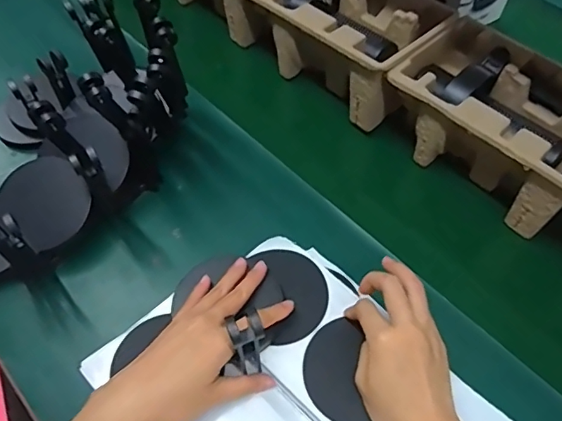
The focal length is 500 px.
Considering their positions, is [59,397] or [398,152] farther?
[398,152]

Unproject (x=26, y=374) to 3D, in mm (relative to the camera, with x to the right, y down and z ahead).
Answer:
(-238, 154, 473)

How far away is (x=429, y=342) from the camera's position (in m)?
0.389

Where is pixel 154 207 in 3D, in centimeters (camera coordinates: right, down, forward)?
(-13.9, -0.4, 55.5)

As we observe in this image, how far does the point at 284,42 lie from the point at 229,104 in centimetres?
13.8

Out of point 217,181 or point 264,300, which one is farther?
point 217,181

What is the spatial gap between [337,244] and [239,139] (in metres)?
0.173

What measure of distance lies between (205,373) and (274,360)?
0.244 ft

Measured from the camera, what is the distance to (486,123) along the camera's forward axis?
0.489 metres

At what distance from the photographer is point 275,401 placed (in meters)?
0.415

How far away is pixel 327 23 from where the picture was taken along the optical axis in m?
0.568

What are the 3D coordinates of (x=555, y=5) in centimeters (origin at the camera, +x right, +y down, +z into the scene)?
(42.6, -31.8, 77.7)

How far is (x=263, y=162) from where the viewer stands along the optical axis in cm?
57.4

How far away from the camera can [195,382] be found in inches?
14.70

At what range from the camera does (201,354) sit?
0.377 metres

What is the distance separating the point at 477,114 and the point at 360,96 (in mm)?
141

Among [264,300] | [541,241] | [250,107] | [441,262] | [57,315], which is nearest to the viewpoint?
[264,300]

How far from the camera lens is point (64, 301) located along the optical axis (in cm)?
50.2

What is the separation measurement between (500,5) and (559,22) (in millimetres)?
104

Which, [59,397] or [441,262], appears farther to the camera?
[441,262]

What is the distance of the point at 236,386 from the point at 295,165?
371mm

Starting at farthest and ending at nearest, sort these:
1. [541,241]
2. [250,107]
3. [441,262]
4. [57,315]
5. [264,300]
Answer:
1. [250,107]
2. [441,262]
3. [541,241]
4. [57,315]
5. [264,300]

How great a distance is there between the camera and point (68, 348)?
48.8 centimetres
